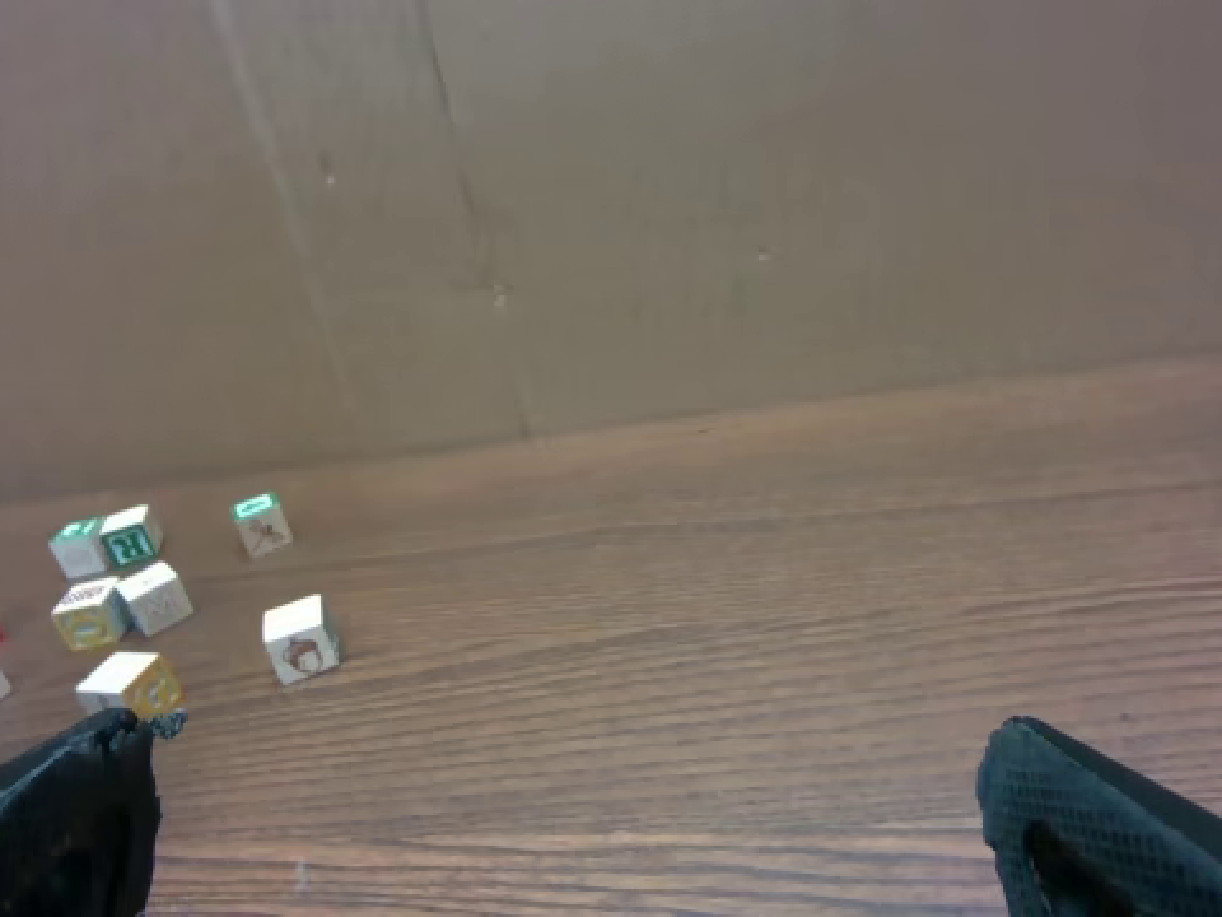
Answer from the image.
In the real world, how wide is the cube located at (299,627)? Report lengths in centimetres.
3.6 cm.
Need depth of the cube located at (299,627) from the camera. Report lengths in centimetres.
41.8 cm.
